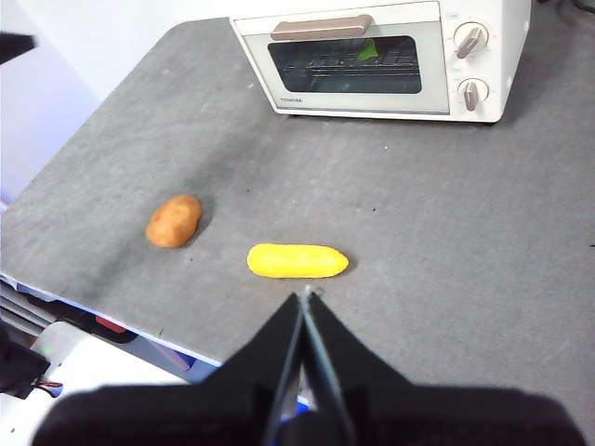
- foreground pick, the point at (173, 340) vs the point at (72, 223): The point at (173, 340)
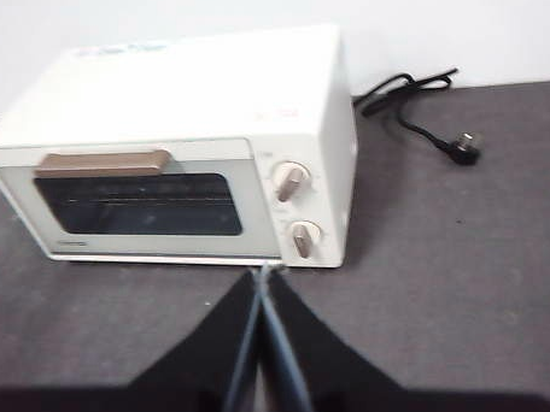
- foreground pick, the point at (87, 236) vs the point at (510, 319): The point at (510, 319)
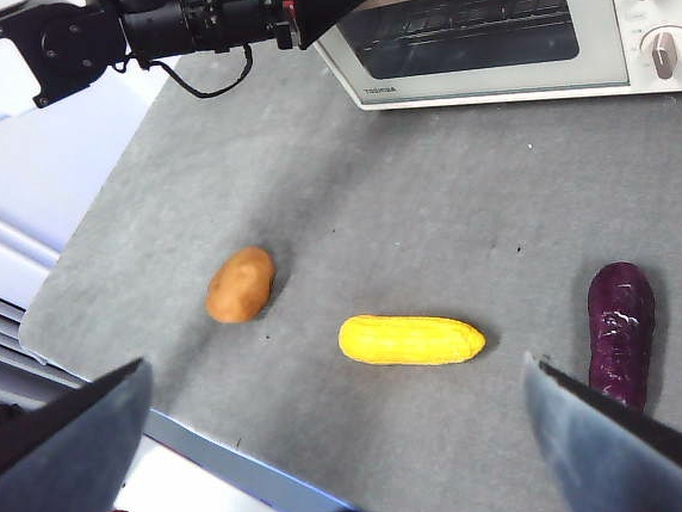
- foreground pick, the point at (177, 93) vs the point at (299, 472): The point at (299, 472)
